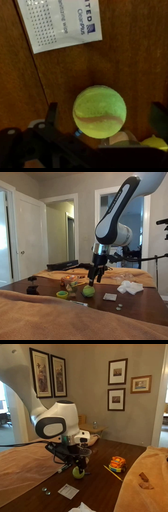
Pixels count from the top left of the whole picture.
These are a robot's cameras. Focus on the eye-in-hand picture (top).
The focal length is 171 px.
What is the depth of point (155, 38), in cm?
20.3
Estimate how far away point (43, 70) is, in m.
0.21
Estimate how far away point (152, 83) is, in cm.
23.4
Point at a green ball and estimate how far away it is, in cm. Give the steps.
Location: (99, 112)
Endpoints: (80, 92), (118, 130)
Apparent size = sqrt((118 - 80)**2 + (130 - 92)**2) = 54 px
Actual size ~ 6.1 cm
Distance = focal length * actual size / apparent size = 171 * 6.1 / 54 = 19.3 cm
